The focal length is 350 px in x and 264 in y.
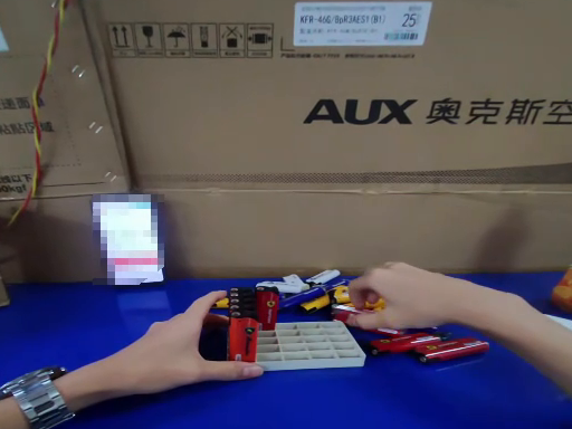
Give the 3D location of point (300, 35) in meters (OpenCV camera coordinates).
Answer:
(0.011, -0.253, 0.441)

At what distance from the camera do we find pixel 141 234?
0.504m

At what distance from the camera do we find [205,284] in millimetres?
514

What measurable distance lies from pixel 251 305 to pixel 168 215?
0.278m

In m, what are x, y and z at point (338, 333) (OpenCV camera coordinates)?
(0.052, 0.158, 0.331)

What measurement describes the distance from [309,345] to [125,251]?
0.344 metres

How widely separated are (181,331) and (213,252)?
0.265m

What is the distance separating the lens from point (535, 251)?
57.6 centimetres

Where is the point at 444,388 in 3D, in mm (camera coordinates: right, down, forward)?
(124, 180, 254)

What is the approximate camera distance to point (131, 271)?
1.566 ft

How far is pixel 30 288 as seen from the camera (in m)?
0.446

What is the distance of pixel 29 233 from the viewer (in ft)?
1.487

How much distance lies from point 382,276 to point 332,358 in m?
0.107

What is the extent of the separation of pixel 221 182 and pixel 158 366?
334 millimetres

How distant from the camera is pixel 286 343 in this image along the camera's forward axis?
306mm

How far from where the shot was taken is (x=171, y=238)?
1.648 ft

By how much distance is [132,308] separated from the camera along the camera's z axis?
454 mm
